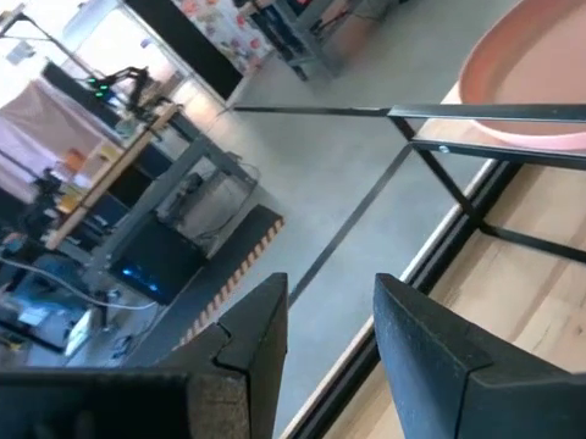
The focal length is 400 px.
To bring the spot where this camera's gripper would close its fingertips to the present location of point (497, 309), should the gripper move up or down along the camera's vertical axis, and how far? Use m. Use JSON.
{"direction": "down", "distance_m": 0.060}

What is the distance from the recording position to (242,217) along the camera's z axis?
2985 mm

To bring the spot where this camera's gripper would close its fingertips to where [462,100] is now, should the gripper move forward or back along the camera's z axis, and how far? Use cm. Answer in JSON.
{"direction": "forward", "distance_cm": 18.7}

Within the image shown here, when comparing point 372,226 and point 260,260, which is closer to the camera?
point 372,226

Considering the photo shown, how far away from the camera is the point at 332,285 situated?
1.849 meters

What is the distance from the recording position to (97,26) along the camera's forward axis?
3876mm

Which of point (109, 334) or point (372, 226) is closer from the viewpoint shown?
point (372, 226)

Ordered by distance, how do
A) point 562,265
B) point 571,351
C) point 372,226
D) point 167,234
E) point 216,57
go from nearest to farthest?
point 571,351 < point 562,265 < point 372,226 < point 167,234 < point 216,57

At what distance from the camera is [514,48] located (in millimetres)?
303

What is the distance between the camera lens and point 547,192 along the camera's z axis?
0.382 m

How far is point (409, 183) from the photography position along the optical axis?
192.9cm

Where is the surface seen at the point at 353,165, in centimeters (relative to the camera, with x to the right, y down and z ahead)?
(36.6, -32.8, 239.0)

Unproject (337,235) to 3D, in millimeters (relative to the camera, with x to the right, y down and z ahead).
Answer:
(233, 86, 2065)

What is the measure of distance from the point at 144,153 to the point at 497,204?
3.125m

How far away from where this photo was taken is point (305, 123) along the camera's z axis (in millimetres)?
3302

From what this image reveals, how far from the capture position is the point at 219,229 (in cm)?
313.5

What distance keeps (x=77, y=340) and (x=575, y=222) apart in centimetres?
375.6

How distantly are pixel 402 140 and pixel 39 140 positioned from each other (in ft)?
9.036

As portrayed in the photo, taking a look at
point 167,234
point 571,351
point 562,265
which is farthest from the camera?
point 167,234

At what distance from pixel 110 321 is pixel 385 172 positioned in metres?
2.660

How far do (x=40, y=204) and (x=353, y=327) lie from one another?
2481 mm

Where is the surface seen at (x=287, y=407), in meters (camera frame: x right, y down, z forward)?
(-0.022, 0.759, 1.581)

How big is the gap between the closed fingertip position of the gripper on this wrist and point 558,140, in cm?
18.7

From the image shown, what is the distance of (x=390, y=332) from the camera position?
8.9cm

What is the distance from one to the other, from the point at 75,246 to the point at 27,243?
44.9cm

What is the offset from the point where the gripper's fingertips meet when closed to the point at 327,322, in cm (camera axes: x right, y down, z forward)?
(14.0, 43.0, 161.1)

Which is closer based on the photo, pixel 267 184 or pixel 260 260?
pixel 260 260
